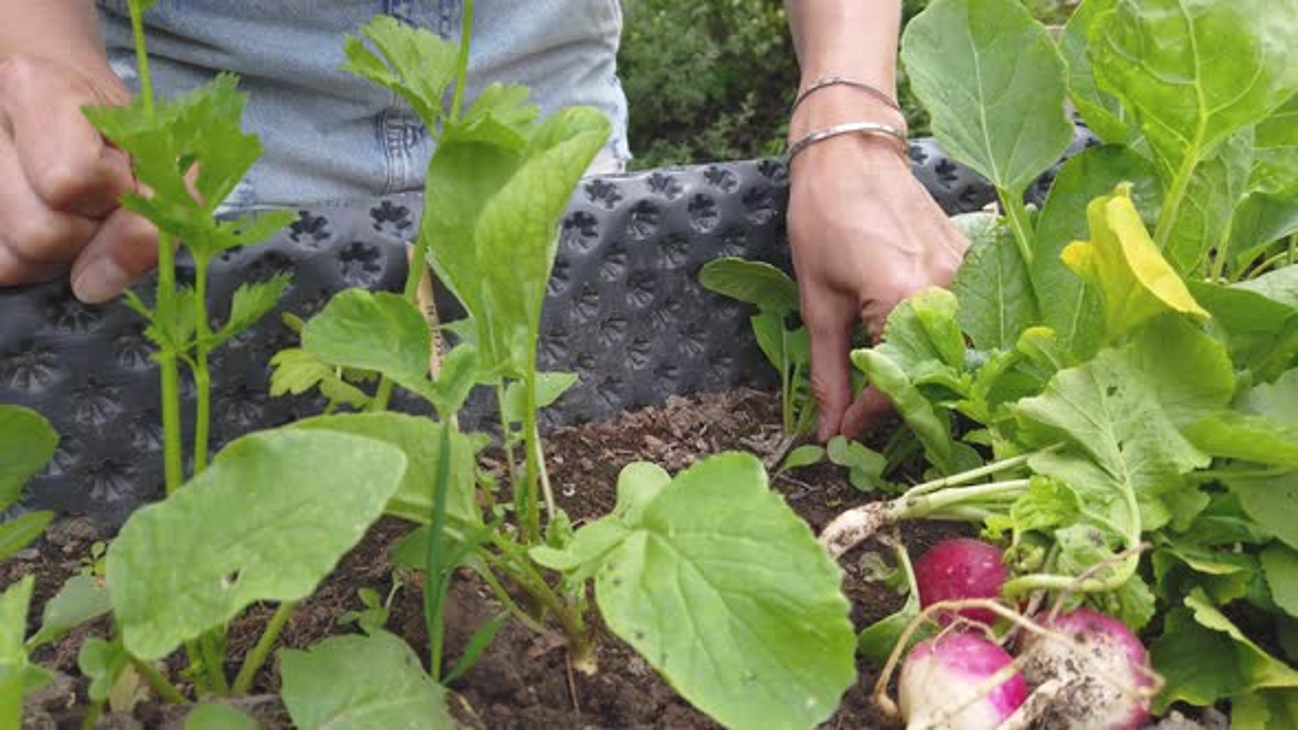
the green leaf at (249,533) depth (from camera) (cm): 56.1
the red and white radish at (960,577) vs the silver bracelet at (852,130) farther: silver bracelet
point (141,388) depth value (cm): 78.7
